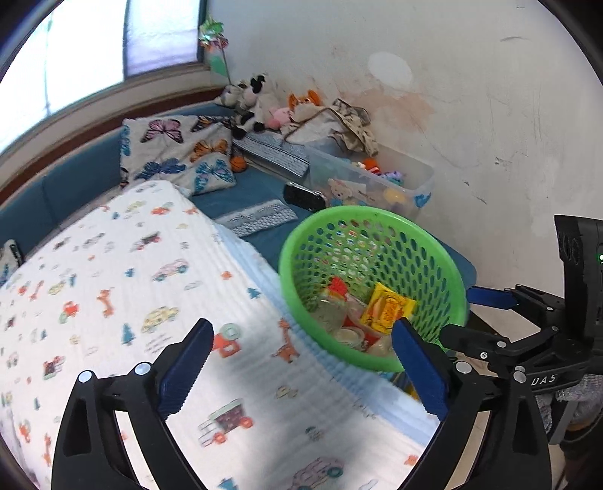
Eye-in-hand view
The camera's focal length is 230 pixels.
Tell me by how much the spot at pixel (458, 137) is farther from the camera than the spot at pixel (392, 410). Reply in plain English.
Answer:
Looks like 0.427 m.
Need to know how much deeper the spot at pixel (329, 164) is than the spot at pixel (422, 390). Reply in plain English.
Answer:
The gap is 0.655 m.
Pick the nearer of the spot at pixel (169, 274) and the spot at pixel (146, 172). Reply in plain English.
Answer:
Closer: the spot at pixel (169, 274)
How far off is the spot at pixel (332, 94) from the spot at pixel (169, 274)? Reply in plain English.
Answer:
~1.013 m
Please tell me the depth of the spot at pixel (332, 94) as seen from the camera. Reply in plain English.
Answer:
About 0.857 m from the camera.
